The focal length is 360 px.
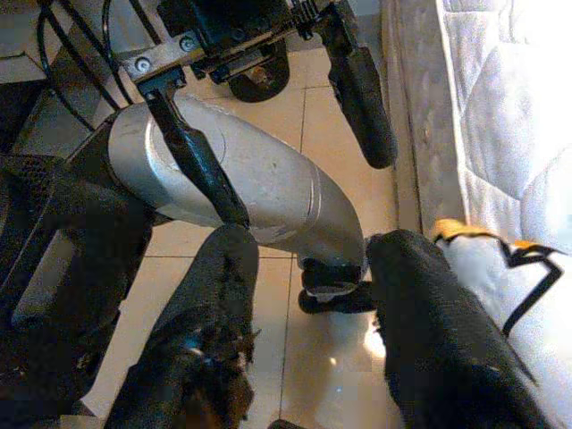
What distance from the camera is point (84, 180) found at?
0.721ft

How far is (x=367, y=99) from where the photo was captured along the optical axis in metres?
0.174

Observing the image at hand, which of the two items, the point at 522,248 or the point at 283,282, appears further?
the point at 283,282

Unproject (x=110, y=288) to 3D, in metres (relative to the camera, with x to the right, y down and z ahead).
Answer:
(-0.108, 0.047, 0.226)

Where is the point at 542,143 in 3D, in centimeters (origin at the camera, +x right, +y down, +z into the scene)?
(18.4, -4.9, 25.6)

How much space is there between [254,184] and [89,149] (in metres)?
0.110

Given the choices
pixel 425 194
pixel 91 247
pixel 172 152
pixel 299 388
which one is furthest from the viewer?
pixel 299 388

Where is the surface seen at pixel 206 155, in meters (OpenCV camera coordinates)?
(-0.038, -0.028, 0.179)

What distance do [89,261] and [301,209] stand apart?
16.4 cm

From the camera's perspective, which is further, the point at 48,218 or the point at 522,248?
the point at 522,248

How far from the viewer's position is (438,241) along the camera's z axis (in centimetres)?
30.5

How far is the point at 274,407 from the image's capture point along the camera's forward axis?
0.710m

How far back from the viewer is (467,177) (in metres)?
0.318

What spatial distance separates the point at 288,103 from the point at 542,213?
842 mm

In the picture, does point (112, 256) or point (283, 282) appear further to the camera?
point (283, 282)

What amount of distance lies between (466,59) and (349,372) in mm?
582

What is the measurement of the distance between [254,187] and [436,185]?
25.9cm

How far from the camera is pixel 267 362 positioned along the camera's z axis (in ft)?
2.454

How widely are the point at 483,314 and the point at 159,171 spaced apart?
0.198 metres

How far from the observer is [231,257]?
0.083 m

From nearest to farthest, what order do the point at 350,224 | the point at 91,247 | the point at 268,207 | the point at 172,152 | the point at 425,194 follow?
the point at 172,152, the point at 91,247, the point at 268,207, the point at 350,224, the point at 425,194

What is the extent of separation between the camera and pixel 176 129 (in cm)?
16.6

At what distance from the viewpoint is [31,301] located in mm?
183
